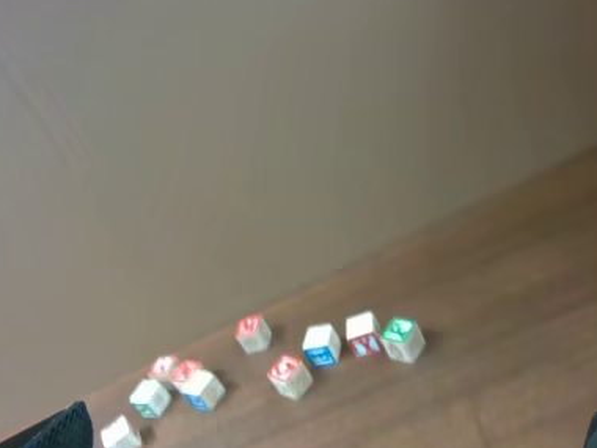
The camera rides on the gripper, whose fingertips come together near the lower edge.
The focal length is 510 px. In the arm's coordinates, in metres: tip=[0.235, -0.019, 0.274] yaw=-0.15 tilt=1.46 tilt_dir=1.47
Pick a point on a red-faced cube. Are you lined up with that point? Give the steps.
Red-faced cube: at (362, 323)
Where the gripper would land if lowered vertically: below the picture
Error right in the picture ~ -0.086 m
Error up in the picture ~ 0.355 m
Picture right, in the arm's axes = (cos(yaw), sin(yaw)) = (cos(-0.15), sin(-0.15)) = (0.989, -0.149)
Picture up, in the arm's axes = (-sin(yaw), cos(yaw)) = (0.149, 0.989)
Move = error right * picture right + error up * picture up = -0.086 * (0.989, -0.149) + 0.355 * (0.149, 0.989) = (-0.032, 0.364) m
Goal = tip + move = (0.235, -0.019) + (-0.032, 0.364) = (0.203, 0.345) m
Length of the move = sqrt((-0.032)**2 + 0.364**2) = 0.365 m
Lined up (within 0.02 m)? 0.365 >= 0.02, so no
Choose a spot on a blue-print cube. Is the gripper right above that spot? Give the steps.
Blue-print cube: at (322, 345)
Where the gripper would land if lowered vertically: below the picture
Error right in the picture ~ -0.132 m
Error up in the picture ~ 0.342 m
Picture right, in the arm's axes = (cos(yaw), sin(yaw)) = (cos(-0.15), sin(-0.15)) = (0.989, -0.149)
Picture up, in the arm's axes = (-sin(yaw), cos(yaw)) = (0.149, 0.989)
Move = error right * picture right + error up * picture up = -0.132 * (0.989, -0.149) + 0.342 * (0.149, 0.989) = (-0.080, 0.358) m
Goal = tip + move = (0.235, -0.019) + (-0.080, 0.358) = (0.155, 0.339) m
Length of the move = sqrt((-0.080)**2 + 0.358**2) = 0.367 m
Lined up (within 0.02 m)? 0.367 >= 0.02, so no
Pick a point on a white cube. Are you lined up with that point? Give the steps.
White cube: at (288, 374)
Where the gripper would land if lowered vertically: below the picture
Error right in the picture ~ -0.169 m
Error up in the picture ~ 0.313 m
Picture right, in the arm's axes = (cos(yaw), sin(yaw)) = (cos(-0.15), sin(-0.15)) = (0.989, -0.149)
Picture up, in the arm's axes = (-sin(yaw), cos(yaw)) = (0.149, 0.989)
Move = error right * picture right + error up * picture up = -0.169 * (0.989, -0.149) + 0.313 * (0.149, 0.989) = (-0.121, 0.335) m
Goal = tip + move = (0.235, -0.019) + (-0.121, 0.335) = (0.114, 0.316) m
Length of the move = sqrt((-0.121)**2 + 0.335**2) = 0.356 m
Lined up (within 0.02 m)? 0.356 >= 0.02, so no
